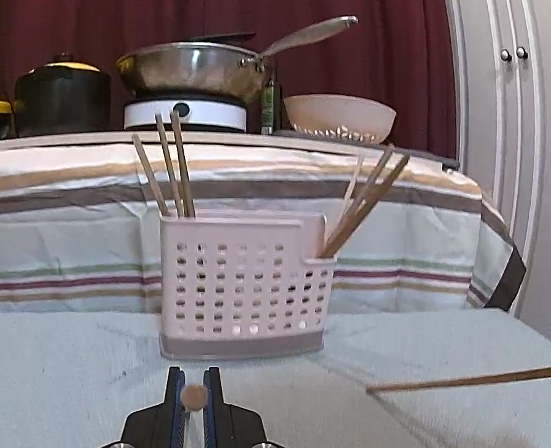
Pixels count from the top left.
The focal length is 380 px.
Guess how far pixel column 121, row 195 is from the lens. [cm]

52.0 cm.

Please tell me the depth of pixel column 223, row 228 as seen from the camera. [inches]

13.7 in.

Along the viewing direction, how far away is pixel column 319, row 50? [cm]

110.8 cm.

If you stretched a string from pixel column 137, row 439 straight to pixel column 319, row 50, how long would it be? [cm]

120.9 cm.

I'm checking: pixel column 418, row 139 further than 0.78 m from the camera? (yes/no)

Yes.

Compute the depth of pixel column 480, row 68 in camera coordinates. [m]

1.047 m.

